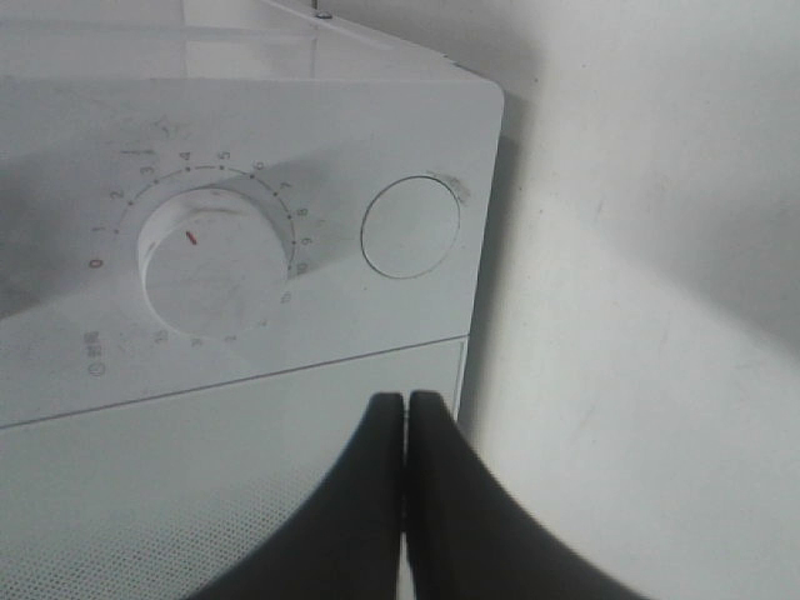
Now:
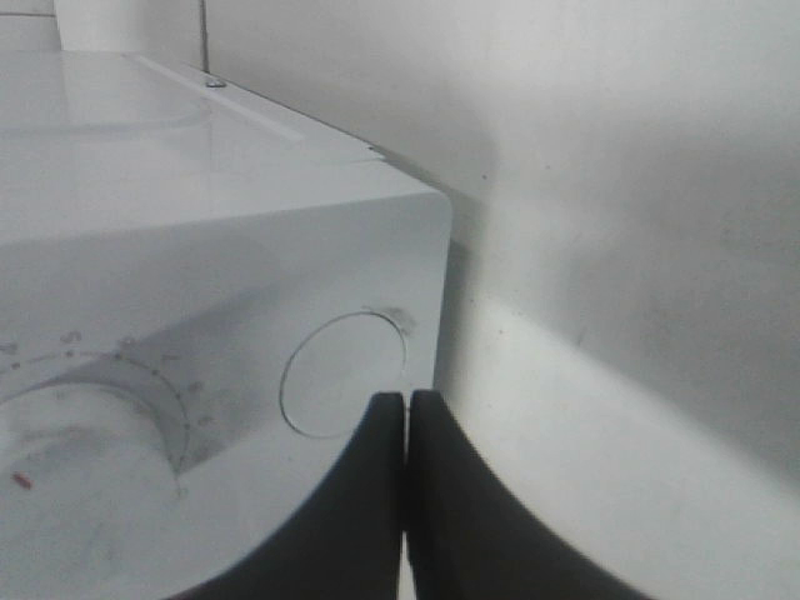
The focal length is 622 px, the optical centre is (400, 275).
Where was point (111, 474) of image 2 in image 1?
[246, 248]
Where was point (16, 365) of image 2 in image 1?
[188, 169]
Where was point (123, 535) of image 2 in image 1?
[249, 299]
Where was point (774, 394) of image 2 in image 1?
[733, 225]
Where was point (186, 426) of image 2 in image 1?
[293, 242]
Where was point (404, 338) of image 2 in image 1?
[459, 205]
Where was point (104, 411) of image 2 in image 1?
[243, 206]
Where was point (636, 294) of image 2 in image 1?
[643, 162]
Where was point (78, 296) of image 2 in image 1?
[230, 125]
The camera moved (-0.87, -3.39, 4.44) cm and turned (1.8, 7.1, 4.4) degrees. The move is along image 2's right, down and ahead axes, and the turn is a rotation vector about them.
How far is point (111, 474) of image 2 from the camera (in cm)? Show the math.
In image 1: (246, 248)
Lens distortion: small
Without the rotation = (246, 248) rotated by (-1.8, -7.1, -4.4) degrees = (160, 282)
Parallax in y = 282 - 474 = -192 px
Pixels from centre = 282 - 275 = 7 px
Depth = (focal length * move down - pixels from centre * move ahead) / parallax = (622 * (-3.39) - 7 * 4.44) / (-192) = (-2108.58 - 31.08) / (-192) = -2139.66 / (-192) = 11.1 cm
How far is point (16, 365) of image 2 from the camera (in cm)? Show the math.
In image 1: (188, 169)
Lens distortion: small
Without the rotation = (188, 169) rotated by (-1.8, -7.1, -4.4) degrees = (92, 204)
Parallax in y = 204 - 365 = -161 px
Pixels from centre = 204 - 275 = -71 px
Depth = (focal length * move down - pixels from centre * move ahead) / parallax = (622 * (-3.39) - (-71) * 4.44) / (-161) = (-2108.58 - (-315.24)) / (-161) = -1793.34 / (-161) = 11.1 cm
